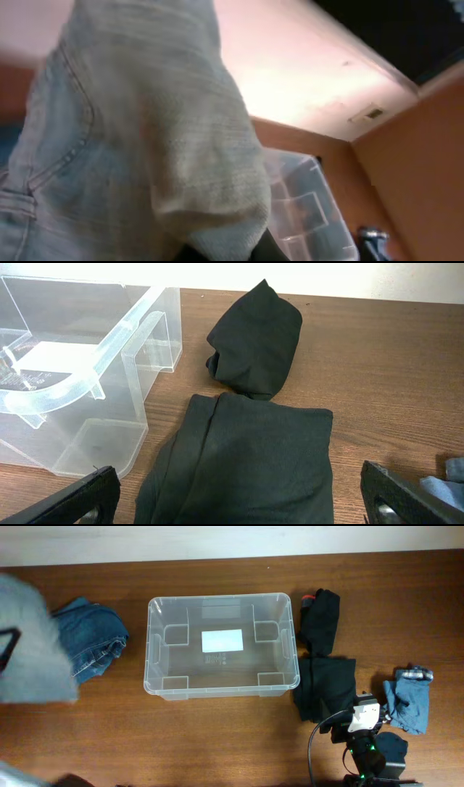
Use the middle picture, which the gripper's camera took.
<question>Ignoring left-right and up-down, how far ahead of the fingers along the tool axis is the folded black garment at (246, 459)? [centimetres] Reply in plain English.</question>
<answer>To be level with the folded black garment at (246, 459), the gripper must still advance 10.9 cm.</answer>
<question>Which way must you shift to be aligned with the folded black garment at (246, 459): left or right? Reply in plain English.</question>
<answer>To reach the folded black garment at (246, 459), the hand has to go right.</answer>
